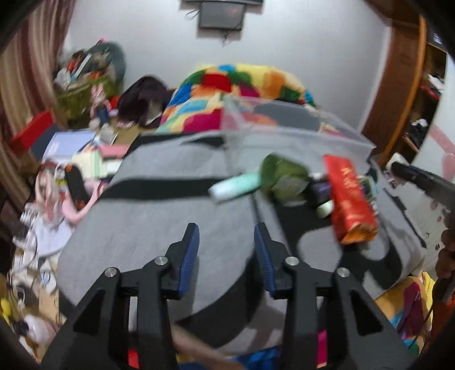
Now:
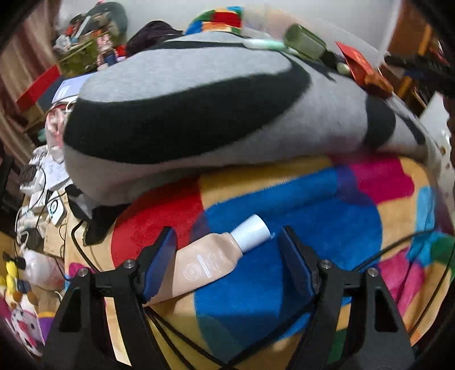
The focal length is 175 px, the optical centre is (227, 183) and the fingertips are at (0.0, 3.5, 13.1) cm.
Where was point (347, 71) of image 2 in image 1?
[328, 213]
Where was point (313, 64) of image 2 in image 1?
[289, 213]
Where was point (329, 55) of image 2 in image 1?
[312, 188]
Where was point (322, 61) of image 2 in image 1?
[303, 197]
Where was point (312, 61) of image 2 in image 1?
[291, 202]
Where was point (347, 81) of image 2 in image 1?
[322, 243]
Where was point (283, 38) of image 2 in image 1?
[259, 169]
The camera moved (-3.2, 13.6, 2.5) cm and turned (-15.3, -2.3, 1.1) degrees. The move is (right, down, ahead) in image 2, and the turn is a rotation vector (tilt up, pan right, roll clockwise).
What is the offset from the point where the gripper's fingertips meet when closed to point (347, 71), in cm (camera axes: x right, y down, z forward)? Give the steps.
Match in image 1: (328, 213)
Lens distortion: too large to triangulate
Depth by eye ~ 15.5 cm
Right of the camera ~ 15.9 cm
Down from the camera ~ -14.9 cm
From the fingertips = (right, down, depth) - fingertips = (15.9, -14.9, 15.5) - (0.0, 3.5, 13.1) = (15.9, -18.4, 2.4) cm
Between the fingers? no
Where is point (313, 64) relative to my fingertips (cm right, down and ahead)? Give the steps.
Match in image 1: (289, 213)
Lens distortion: too large to triangulate
Depth by eye ~ 16.5 cm
Right of the camera ~ 11.0 cm
Down from the camera ~ -15.3 cm
From the fingertips = (right, down, depth) - fingertips = (11.0, -15.3, 16.5) - (0.0, 3.5, 13.1) = (11.0, -18.8, 3.4) cm
Between the fingers? no
